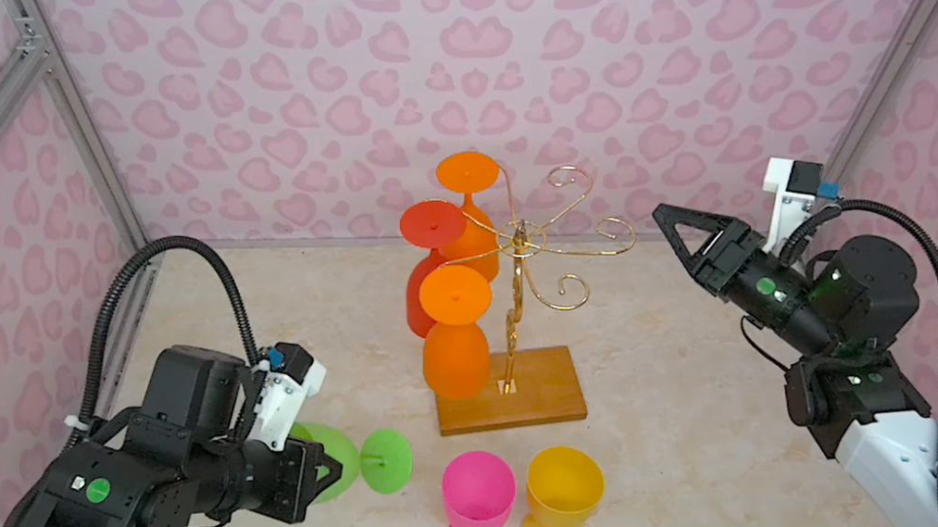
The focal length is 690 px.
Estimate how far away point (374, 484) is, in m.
0.809
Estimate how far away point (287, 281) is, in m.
1.193
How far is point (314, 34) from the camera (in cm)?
97.6
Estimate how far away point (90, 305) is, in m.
1.095
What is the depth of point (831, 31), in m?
0.974
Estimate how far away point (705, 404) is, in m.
1.022
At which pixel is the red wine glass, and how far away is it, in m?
(435, 226), 0.778 m
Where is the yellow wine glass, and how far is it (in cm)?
(566, 484), 80.4 cm
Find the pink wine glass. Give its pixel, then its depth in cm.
(478, 486), 82.0 cm
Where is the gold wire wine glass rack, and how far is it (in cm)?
(522, 243), 78.8 cm
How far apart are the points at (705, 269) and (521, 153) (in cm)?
53.6
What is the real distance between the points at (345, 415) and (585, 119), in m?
0.585
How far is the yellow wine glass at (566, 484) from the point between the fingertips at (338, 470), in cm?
28.1
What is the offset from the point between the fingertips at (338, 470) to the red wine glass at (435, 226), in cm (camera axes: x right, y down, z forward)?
9.5, -25.0, 10.0
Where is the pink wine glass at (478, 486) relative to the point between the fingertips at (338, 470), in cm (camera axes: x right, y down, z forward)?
14.5, 5.4, 14.2
